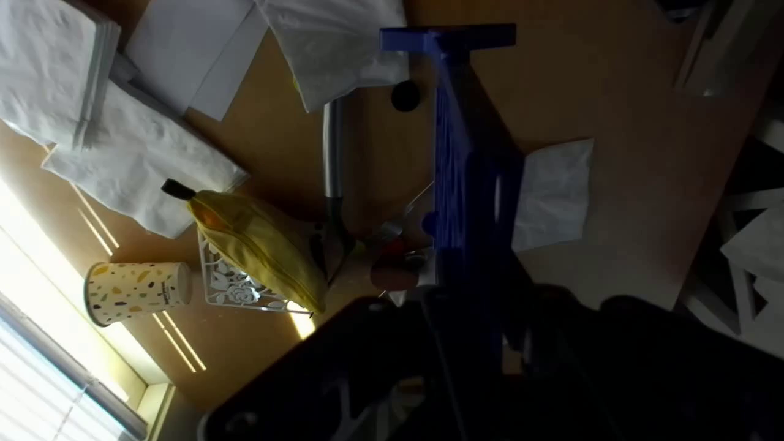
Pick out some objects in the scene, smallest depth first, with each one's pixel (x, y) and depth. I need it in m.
white napkin: [56, 56]; 0.428 m
white napkin: [331, 48]; 0.431 m
white paper sheet: [174, 45]; 0.447 m
white paper sheet: [215, 94]; 0.481 m
black round cap: [405, 97]; 0.483 m
white napkin: [133, 149]; 0.519 m
yellow zipper pouch: [254, 236]; 0.534 m
white napkin: [553, 205]; 0.590 m
patterned paper cup: [114, 293]; 0.594 m
white metal napkin holder: [225, 285]; 0.643 m

